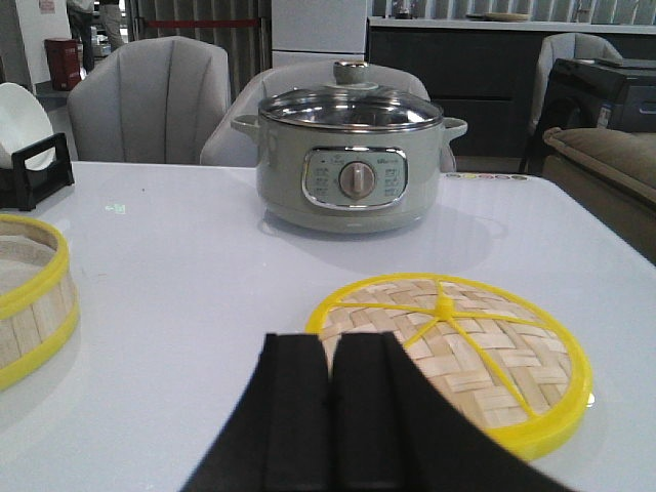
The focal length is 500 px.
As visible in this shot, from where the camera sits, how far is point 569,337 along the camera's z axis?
0.412 metres

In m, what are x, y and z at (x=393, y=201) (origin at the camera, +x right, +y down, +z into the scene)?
(0.079, -0.038, 0.585)

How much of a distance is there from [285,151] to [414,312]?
267 mm

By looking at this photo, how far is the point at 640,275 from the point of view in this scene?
0.564 m

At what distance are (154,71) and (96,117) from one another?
0.212 meters

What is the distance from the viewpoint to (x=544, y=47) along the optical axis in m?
2.715

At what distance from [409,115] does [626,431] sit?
41.1 centimetres

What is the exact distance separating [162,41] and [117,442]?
55.19 inches

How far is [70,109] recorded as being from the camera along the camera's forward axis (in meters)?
1.440

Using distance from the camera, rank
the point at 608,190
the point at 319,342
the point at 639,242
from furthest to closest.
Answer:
the point at 608,190, the point at 639,242, the point at 319,342

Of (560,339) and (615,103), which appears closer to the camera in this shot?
(560,339)

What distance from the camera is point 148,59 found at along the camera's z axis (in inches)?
58.16

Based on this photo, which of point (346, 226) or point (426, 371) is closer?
point (426, 371)

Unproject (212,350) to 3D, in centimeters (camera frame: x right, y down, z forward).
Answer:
(-9.3, 9.6, 41.8)

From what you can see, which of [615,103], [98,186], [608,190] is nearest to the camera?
[98,186]

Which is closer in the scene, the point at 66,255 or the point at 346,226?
the point at 66,255

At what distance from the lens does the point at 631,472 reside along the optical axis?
1.047 feet

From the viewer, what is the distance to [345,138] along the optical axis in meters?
0.556

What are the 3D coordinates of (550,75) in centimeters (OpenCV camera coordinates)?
(95.4, -67.0, 214.7)

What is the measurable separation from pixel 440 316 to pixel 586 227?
0.397 meters

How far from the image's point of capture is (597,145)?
1433 millimetres

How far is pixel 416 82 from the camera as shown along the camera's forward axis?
0.987m

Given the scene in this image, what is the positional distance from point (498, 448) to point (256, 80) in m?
1.013
